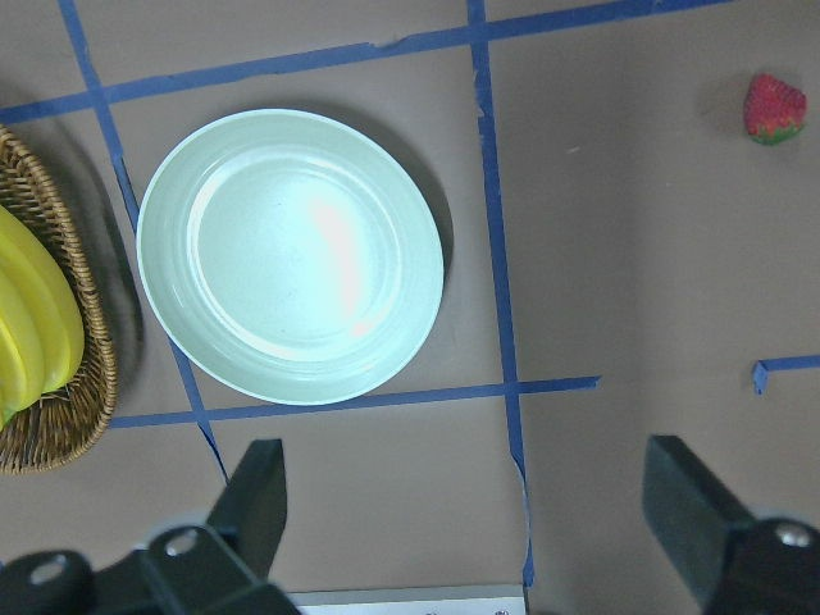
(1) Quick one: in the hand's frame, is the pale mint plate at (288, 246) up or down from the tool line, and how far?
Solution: Up 1.1 inches.
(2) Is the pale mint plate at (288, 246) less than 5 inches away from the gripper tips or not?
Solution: No.
